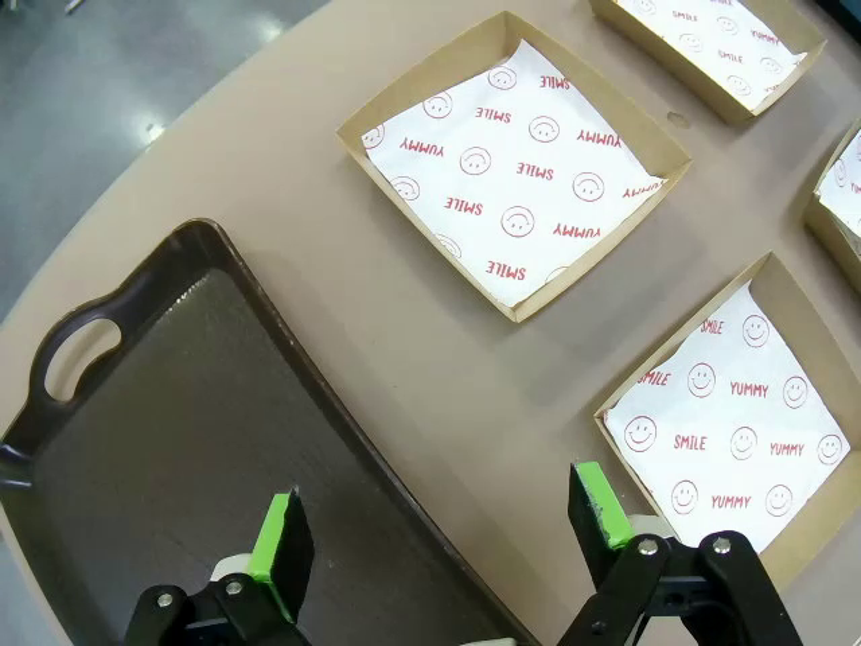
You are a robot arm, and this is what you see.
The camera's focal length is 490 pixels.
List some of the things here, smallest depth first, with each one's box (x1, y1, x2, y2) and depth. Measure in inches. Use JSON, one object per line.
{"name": "brown cardboard box", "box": [804, 118, 861, 292], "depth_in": 8.3}
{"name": "white printed paper sheet", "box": [604, 284, 850, 552], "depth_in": 8.8}
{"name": "brown cardboard box", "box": [595, 253, 861, 589], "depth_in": 8.8}
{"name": "brown cardboard box", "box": [589, 0, 826, 124], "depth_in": 9.9}
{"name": "white printed paper sheet", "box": [617, 0, 806, 110], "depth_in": 10.0}
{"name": "white printed paper sheet", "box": [362, 42, 663, 307], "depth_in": 10.1}
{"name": "black serving tray", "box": [0, 221, 535, 646], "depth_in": 10.2}
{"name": "brown cardboard box", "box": [338, 12, 690, 322], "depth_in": 10.2}

